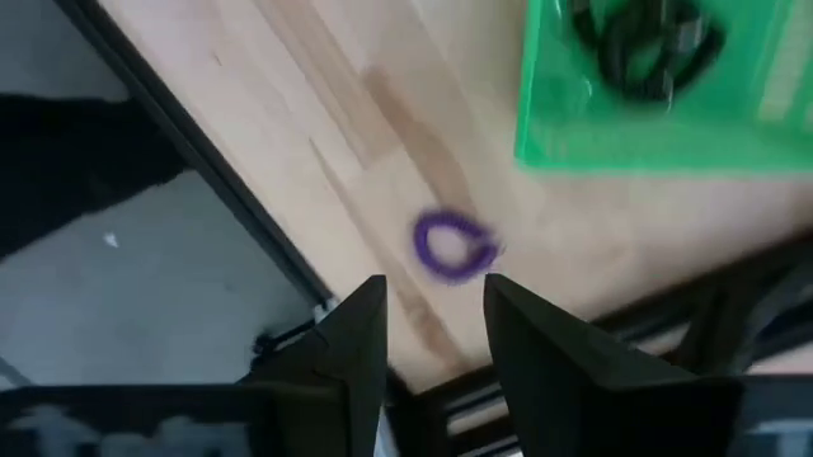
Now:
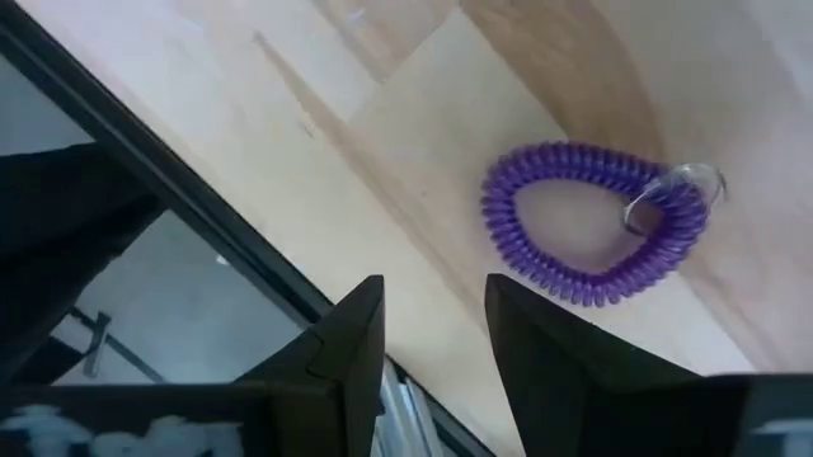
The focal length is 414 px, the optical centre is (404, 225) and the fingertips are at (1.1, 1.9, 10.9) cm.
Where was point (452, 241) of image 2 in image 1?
[387, 245]
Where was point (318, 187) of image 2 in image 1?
[324, 212]
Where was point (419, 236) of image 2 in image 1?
[374, 243]
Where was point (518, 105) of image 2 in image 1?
[425, 193]
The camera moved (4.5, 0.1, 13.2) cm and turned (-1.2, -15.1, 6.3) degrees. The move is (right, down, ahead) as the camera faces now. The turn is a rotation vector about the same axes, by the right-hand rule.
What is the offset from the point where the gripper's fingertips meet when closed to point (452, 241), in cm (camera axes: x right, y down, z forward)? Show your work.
Same point in image 1: (387, 245)
Lens distortion: too large to triangulate
Depth ≈ 12.5 cm
Right of the camera = (x − centre x) × depth ÷ focal length = (452 − 404) × 12.5 ÷ 414 = 1.4 cm
Down from the camera = (y − centre y) × depth ÷ focal length = (241 − 225) × 12.5 ÷ 414 = 0.5 cm
Offset = (right, down, depth) − fingertips = (1.4, 0.5, 12.5) − (1.1, 1.9, 10.9) = (0.3, -1.4, 1.6) cm
Is that point where the fingertips would close? no
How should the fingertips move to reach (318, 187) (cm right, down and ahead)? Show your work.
Same point in image 1: (324, 212)
Lens distortion: small
Without the rotation = (324, 212) rotated by (1.2, 15.1, -6.3) degrees = (433, 206)
Parallax in x = 433 − 318 = 115 px
Pixels from centre = 433 − 404 = 29 px
Depth = (focal length × move right − pixels from centre × move ahead) ÷ parallax = (414 × 4.5 − 29 × 13.2) ÷ 115 = (1863 − 382.8) ÷ 115 = 1480.2 ÷ 115 = 12.9 cm
Right of the camera = (x − centre x) × depth ÷ focal length = (318 − 404) × 12.9 ÷ 414 = -2.7 cm
Down from the camera = (y − centre y) × depth ÷ focal length = (187 − 225) × 12.9 ÷ 414 = -1.2 cm
Offset = (right, down, depth) − fingertips = (-2.7, -1.2, 12.9) − (1.1, 1.9, 10.9) = (-3.8, -3.1, 2.0) cm
Is that point where the fingertips would close? no
